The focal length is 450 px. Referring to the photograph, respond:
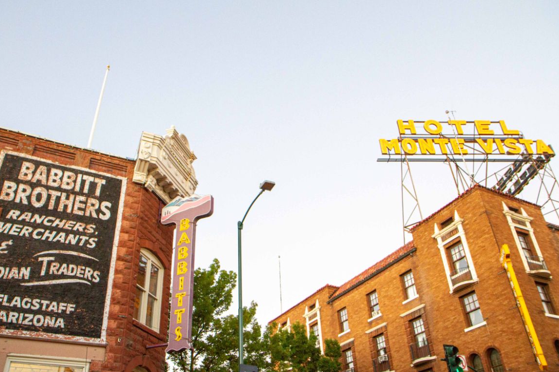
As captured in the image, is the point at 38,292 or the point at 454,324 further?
the point at 454,324

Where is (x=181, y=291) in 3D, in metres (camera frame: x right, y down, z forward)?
(-3.36, 3.63, 15.32)

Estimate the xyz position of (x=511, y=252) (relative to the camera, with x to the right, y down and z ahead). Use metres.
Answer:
(13.55, 3.89, 26.59)

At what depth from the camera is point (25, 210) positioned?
574 inches

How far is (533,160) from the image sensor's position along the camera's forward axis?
36.2m

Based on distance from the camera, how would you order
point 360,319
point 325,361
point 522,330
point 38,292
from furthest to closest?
point 360,319, point 325,361, point 522,330, point 38,292

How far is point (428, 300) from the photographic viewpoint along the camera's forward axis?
3010cm

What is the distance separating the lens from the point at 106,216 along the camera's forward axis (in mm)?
15909

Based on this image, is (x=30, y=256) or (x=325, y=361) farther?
(x=325, y=361)

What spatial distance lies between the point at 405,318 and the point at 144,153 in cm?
2258

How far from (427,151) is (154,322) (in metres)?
27.2

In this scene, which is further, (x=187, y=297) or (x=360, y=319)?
(x=360, y=319)

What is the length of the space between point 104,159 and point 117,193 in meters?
1.51

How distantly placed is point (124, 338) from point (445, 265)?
2182 cm

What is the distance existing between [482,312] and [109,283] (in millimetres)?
20916

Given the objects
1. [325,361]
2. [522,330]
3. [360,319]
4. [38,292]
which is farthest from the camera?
[360,319]

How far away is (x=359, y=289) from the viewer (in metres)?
37.3

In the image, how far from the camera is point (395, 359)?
3167 cm

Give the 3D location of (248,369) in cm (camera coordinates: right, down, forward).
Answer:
(-89, 528, 1285)

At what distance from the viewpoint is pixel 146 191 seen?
17424 millimetres

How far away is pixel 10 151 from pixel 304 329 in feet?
71.4

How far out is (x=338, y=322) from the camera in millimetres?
38603

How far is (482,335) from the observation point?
25570 mm
